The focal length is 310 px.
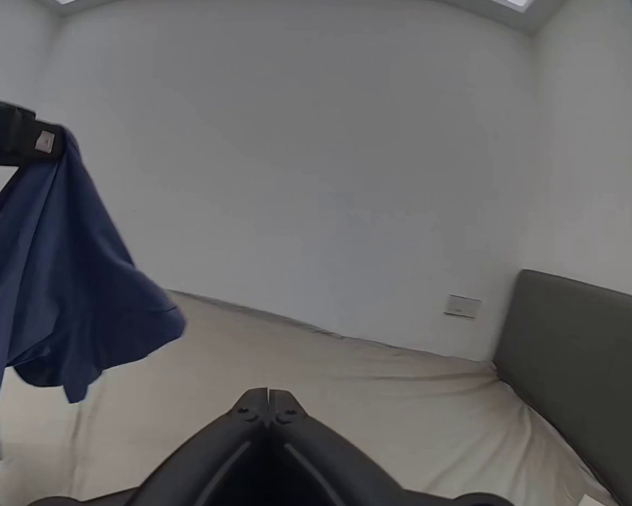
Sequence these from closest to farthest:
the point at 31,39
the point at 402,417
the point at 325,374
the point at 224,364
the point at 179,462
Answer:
1. the point at 179,462
2. the point at 402,417
3. the point at 224,364
4. the point at 325,374
5. the point at 31,39

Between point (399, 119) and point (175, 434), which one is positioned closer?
point (175, 434)

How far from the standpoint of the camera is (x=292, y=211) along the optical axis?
143.9 cm

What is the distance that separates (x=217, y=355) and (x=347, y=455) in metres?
0.988

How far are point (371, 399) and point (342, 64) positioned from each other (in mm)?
1460

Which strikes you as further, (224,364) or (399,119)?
(399,119)

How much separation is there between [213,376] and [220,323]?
0.441 meters

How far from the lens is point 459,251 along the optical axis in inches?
55.66

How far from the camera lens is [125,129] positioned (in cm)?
144.4

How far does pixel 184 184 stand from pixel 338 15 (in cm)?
122.2

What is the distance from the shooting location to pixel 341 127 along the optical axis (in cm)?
139.9

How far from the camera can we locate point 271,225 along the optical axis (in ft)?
4.750

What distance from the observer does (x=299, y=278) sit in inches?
57.52

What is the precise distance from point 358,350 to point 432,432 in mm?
574

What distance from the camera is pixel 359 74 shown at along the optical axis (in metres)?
1.373

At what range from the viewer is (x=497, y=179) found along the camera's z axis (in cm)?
137.6

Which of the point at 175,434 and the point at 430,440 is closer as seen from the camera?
the point at 175,434

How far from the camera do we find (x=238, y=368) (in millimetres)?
909

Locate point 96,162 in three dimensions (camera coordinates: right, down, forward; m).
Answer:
(-1.262, -0.556, 1.466)

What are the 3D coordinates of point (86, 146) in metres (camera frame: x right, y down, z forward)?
(-1.359, -0.674, 1.461)

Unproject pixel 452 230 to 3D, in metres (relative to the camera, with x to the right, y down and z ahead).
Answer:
(0.654, -0.109, 1.408)

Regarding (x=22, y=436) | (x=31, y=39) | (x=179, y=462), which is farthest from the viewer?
(x=31, y=39)

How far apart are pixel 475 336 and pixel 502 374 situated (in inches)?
9.66
